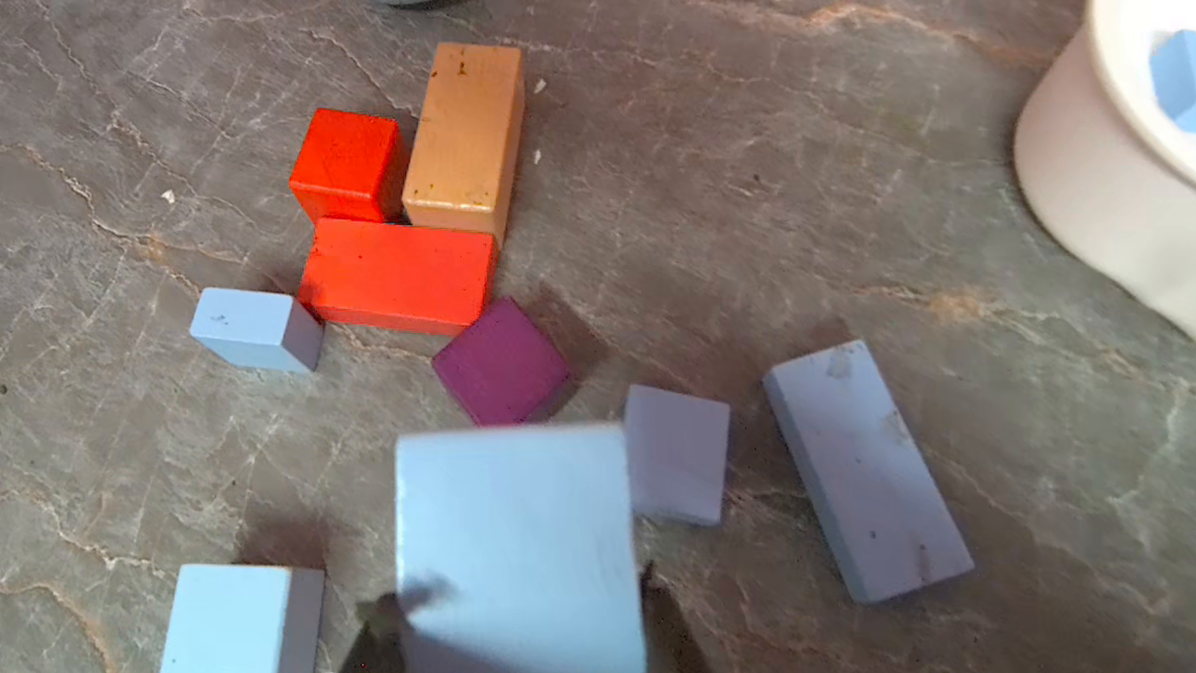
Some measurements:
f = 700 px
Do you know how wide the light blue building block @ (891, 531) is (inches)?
Roughly 1.2 inches.
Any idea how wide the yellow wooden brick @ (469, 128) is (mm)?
Roughly 33 millimeters.
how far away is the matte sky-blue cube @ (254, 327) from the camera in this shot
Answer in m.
It's roughly 0.204 meters from the lens.
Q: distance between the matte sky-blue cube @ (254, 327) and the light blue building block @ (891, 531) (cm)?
They're about 18.2 centimeters apart.
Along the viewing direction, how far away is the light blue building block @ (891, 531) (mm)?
It's 184 millimeters away.
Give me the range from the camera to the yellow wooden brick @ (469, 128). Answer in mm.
It's roughly 226 millimeters from the lens.
